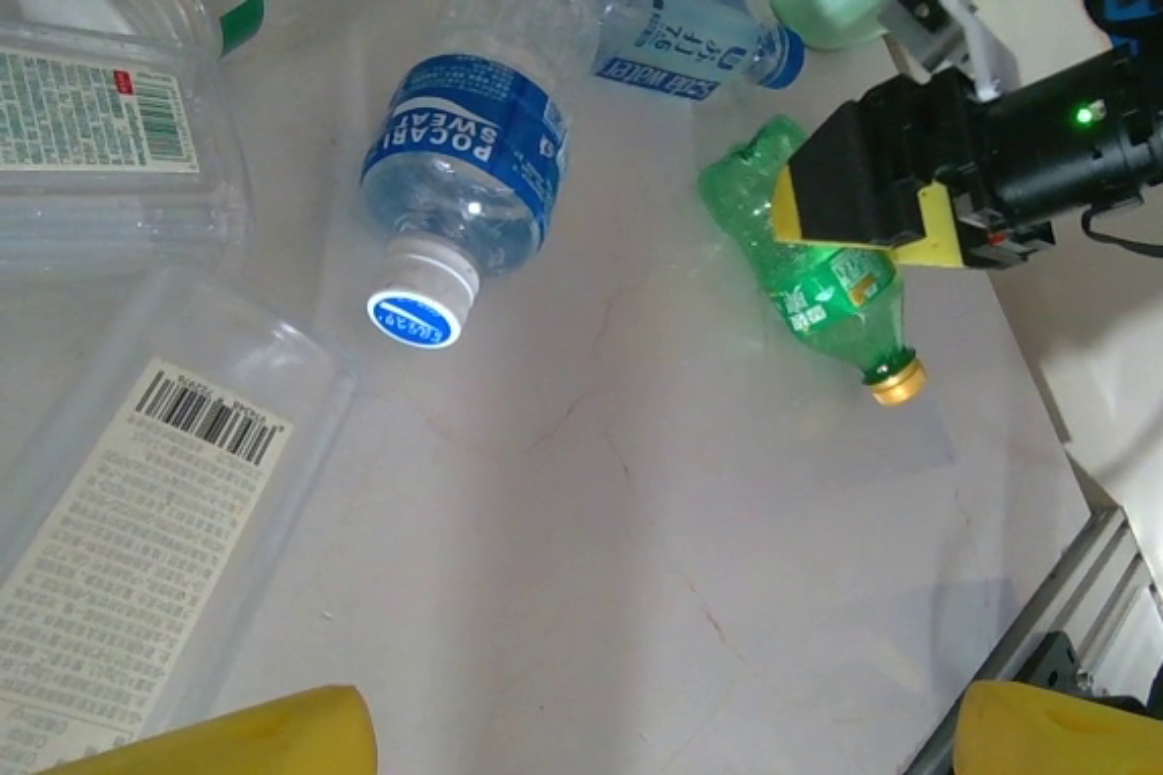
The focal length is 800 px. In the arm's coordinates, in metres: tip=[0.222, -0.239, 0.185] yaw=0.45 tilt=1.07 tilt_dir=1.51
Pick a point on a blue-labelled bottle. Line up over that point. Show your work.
Blue-labelled bottle: pixel (463, 167)
Going straight down, the gripper lands at: (244, 762)
Error right in the picture ≈ 0.014 m
Error up in the picture ≈ 0.167 m
Picture right, in the arm's axes = (cos(yaw), sin(yaw)) = (cos(0.45), sin(0.45)) = (0.900, 0.435)
Picture up, in the arm's axes = (-sin(yaw), cos(yaw)) = (-0.435, 0.900)
Move = error right · picture right + error up · picture up = 0.014 · (0.900, 0.435) + 0.167 · (-0.435, 0.900) = (-0.060, 0.156) m
New position = tip + move = (0.222, -0.239) + (-0.060, 0.156) = (0.162, -0.083) m
Length of the move = √((-0.060)² + 0.156²) = 0.167 m
Lined up before the move (within 0.02 m)? 0.167 ≥ 0.02, so no
